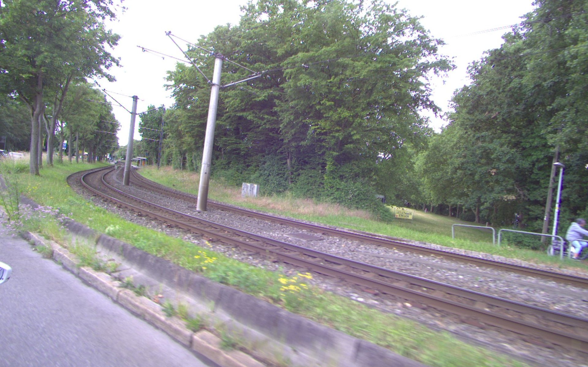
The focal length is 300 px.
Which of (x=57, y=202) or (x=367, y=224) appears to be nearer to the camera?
(x=57, y=202)

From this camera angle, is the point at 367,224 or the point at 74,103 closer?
the point at 367,224

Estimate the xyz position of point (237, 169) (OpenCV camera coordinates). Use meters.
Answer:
(-5.26, -1.91, 27.33)

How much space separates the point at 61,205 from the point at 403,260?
28.5ft

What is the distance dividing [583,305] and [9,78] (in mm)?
20574

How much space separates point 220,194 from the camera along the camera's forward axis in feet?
77.6

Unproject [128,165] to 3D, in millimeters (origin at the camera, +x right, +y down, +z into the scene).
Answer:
(-13228, -1987, 23920)

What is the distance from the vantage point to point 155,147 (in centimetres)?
6117

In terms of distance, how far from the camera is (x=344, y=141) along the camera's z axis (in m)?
20.9

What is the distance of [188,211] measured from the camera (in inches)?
522

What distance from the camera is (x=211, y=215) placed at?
41.3 ft

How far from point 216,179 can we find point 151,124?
132 ft

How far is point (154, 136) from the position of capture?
60.7 meters

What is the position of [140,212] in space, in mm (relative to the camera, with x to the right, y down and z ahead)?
(-5129, 665, 10000)

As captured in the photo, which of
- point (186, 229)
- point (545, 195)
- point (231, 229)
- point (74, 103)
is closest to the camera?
point (186, 229)

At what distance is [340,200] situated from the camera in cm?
1954

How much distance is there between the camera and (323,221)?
1415cm

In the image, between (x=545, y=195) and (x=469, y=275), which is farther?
(x=545, y=195)

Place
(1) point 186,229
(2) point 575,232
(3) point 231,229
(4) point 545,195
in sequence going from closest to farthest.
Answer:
1. (1) point 186,229
2. (3) point 231,229
3. (2) point 575,232
4. (4) point 545,195

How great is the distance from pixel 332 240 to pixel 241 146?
17.9m

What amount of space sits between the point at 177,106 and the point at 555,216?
3032 centimetres

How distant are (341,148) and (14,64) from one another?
17.2 metres

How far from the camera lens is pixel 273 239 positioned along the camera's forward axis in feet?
28.9
